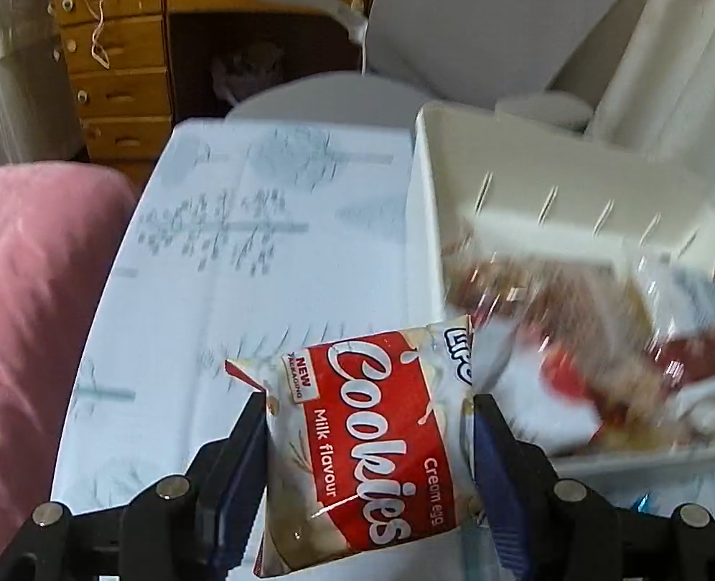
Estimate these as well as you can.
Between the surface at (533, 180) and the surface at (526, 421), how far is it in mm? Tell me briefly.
Best guess: 222 mm.
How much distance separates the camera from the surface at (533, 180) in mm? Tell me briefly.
The depth is 327 mm.
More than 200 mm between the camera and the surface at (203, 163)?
yes
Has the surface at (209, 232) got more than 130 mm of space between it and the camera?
yes
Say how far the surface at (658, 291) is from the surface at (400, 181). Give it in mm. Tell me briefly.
I'd say 225 mm.
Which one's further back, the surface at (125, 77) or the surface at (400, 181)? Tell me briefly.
The surface at (125, 77), by depth.
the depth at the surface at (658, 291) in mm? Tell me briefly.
The camera is 246 mm from the surface at (658, 291).
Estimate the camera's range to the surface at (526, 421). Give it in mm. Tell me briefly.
About 171 mm.
